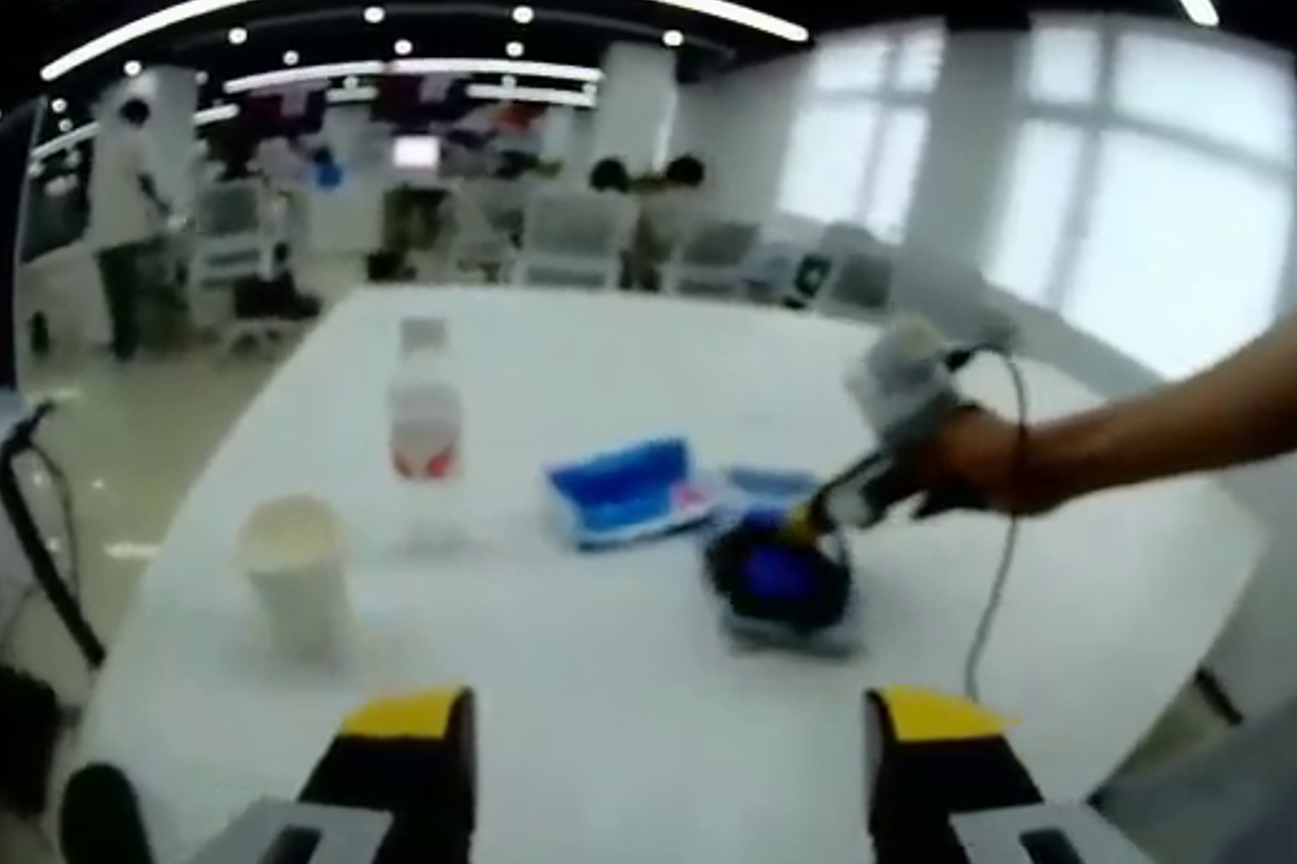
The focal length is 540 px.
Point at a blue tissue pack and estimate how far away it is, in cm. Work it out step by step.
Position in the image: (635, 494)
Opposite edges: (620, 448), (646, 541)
Size in pixels = sqrt((646 - 620)**2 + (541 - 448)**2) = 97 px
Physical size ~ 8.1 cm
Distance from the camera = focal length * physical size / size in pixels = 540 * 8.1 / 97 = 45.1 cm
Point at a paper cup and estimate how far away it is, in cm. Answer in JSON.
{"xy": [288, 552], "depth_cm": 24.9}
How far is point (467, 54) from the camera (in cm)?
414.2
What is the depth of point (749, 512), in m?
0.47
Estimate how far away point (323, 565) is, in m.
0.24
